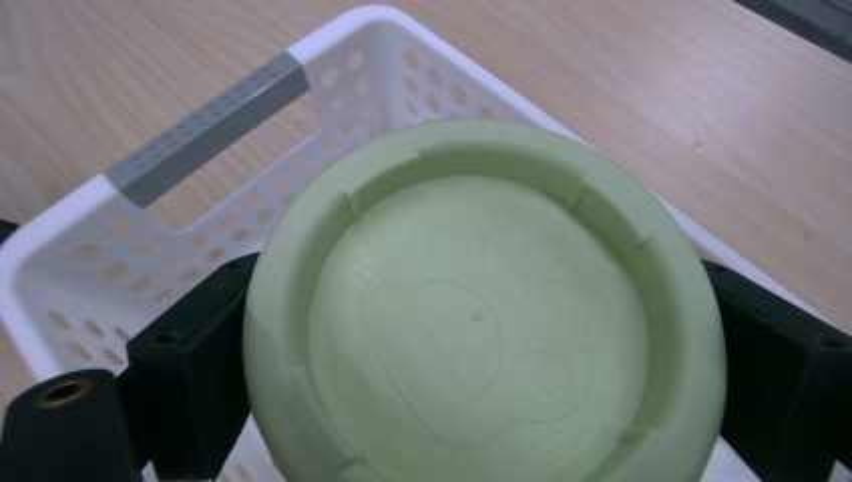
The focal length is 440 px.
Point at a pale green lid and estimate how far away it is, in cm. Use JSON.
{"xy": [483, 322], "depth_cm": 7.6}
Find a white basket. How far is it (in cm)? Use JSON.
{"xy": [199, 121], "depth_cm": 15.8}
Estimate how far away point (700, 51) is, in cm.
26.9
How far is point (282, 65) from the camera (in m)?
0.17
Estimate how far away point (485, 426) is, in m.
0.07
